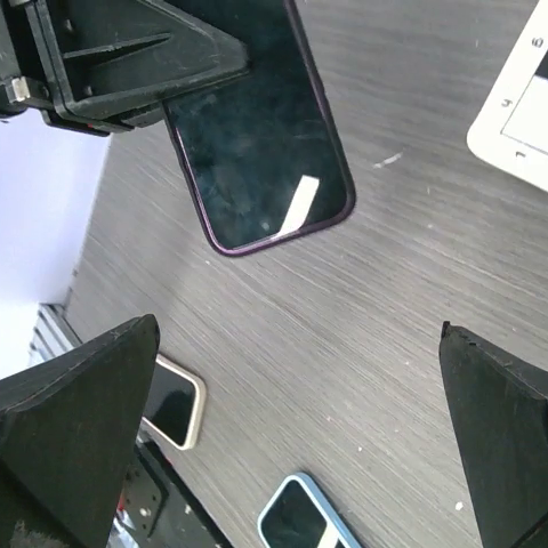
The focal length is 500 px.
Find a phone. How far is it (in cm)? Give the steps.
Location: (250, 128)
Opposite edges: (172, 138), (322, 89)
Size in the image = sqrt((322 - 172)**2 + (138 - 89)**2) = 158 px
Real size ~ 7.5 cm
Depth = focal length * real size / size in the image = 500 * 7.5 / 158 = 23.7 cm
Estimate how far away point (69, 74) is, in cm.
21.3
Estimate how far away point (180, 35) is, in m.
0.22
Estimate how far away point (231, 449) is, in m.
0.46
